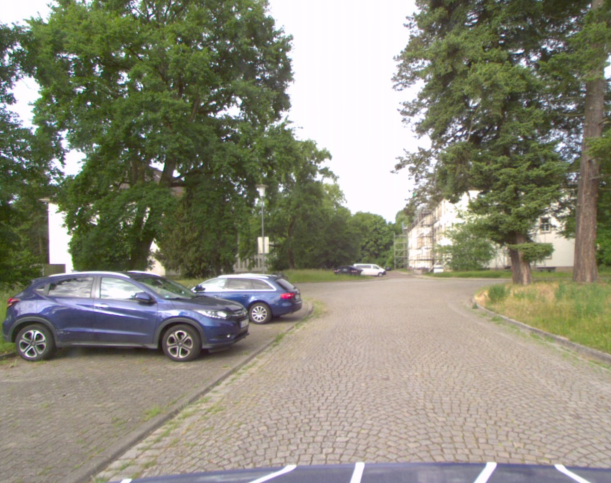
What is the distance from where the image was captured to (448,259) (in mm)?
47212

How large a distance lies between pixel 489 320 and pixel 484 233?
8194mm

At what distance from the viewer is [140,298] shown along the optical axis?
28.9 feet

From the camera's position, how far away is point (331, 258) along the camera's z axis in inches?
3000

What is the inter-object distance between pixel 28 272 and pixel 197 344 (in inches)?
1112

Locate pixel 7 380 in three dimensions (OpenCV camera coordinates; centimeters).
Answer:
(-469, 227, 690)

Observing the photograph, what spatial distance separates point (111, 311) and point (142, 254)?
23263mm

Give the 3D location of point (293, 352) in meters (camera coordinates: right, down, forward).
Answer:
(-0.17, 2.34, 8.18)

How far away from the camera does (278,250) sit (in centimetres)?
6657

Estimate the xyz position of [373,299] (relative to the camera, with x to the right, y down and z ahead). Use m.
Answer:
(3.53, 2.87, 18.90)

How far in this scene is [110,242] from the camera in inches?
998

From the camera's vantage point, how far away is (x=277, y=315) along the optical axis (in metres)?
11.4

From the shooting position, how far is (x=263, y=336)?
10.2 m

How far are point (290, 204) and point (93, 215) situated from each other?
34.7 metres

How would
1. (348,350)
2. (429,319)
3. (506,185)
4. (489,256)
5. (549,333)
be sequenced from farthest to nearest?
(489,256) > (506,185) > (429,319) > (549,333) > (348,350)

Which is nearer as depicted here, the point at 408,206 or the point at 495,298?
the point at 495,298

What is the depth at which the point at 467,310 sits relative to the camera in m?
13.9

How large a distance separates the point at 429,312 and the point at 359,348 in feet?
22.2

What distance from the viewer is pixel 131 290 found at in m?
7.47

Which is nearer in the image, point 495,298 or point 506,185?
point 495,298

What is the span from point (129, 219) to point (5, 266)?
8.79 metres

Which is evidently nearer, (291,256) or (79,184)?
(79,184)

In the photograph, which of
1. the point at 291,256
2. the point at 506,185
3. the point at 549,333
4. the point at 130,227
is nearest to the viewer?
the point at 549,333
